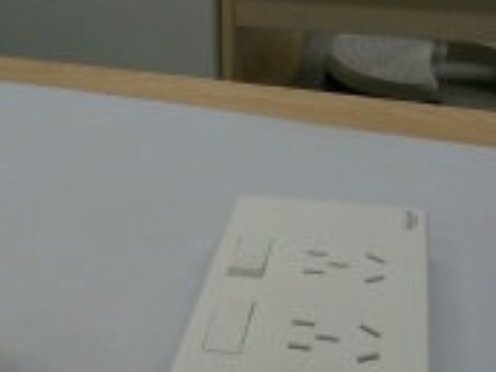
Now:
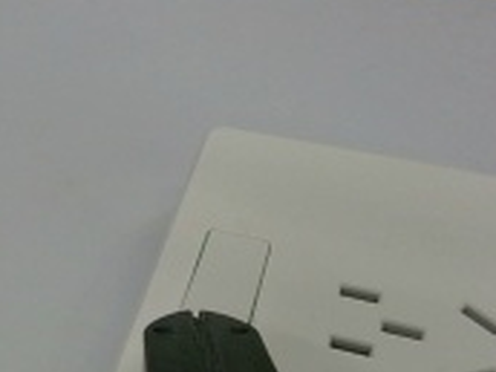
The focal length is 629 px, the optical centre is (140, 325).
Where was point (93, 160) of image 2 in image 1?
[172, 225]
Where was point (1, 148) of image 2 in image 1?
[119, 223]
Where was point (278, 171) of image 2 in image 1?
[274, 211]
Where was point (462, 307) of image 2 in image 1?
[366, 253]
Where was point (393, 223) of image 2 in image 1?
[332, 227]
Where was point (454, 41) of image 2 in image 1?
[373, 159]
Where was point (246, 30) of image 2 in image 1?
[252, 161]
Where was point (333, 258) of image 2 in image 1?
[303, 241]
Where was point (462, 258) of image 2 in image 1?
[367, 237]
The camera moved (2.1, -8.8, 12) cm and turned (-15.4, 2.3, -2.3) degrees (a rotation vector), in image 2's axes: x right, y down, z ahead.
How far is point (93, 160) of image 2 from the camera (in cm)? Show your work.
Same point in image 1: (172, 225)
Lens distortion: small
With the camera's turn undone = (172, 225) rotated by (15.4, -2.3, 2.3) degrees = (156, 41)
Disparity in y = 41 - 160 = -119 px
Pixels from centre = 41 - 325 = -284 px
Depth = (focal length * move down - pixels from centre * move ahead) / disparity = (629 * (-8.8) - (-284) * 12) / (-119) = (-5535.2 - (-3408)) / (-119) = -2127.2 / (-119) = 17.9 cm
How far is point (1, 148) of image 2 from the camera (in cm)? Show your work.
Same point in image 1: (119, 223)
Lens distortion: small
With the camera's turn undone = (119, 223) rotated by (15.4, -2.3, 2.3) degrees = (99, 35)
Disparity in y = 35 - 148 = -113 px
Pixels from centre = 35 - 325 = -290 px
Depth = (focal length * move down - pixels from centre * move ahead) / disparity = (629 * (-8.8) - (-290) * 12) / (-113) = (-5535.2 - (-3480)) / (-113) = -2055.2 / (-113) = 18.2 cm
